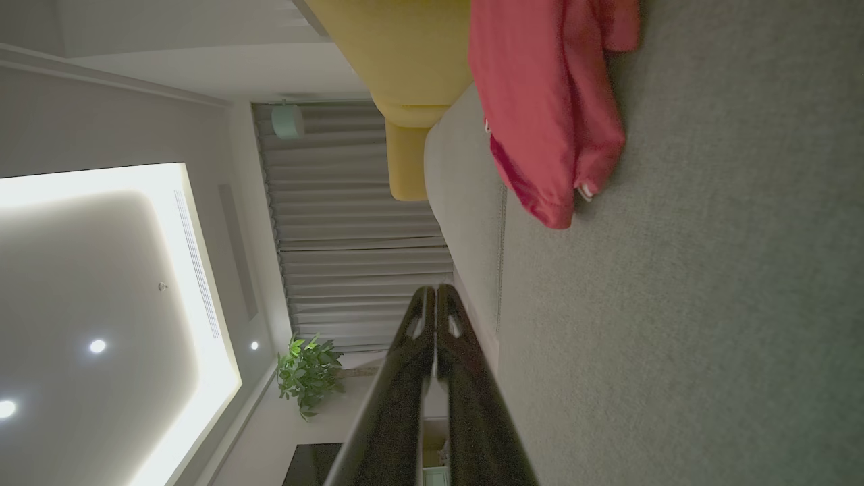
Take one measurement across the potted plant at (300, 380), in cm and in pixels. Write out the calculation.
True span ~ 72.1 cm
Edge pixels: (281, 397), (335, 351)
Span in pixels = sqrt((335 - 281)**2 + (397 - 351)**2) = 71 px
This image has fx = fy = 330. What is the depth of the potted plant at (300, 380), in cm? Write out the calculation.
Depth = focal length * true span / span in pixels = 330 * 72.1 / 71 = 335.1 cm
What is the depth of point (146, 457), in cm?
239.4
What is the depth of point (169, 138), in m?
2.52
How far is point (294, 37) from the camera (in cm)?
152.1
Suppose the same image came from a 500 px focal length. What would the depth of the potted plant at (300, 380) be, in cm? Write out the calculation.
Depth = focal length * true span / span in pixels = 500 * 72.1 / 71 = 507.7 cm
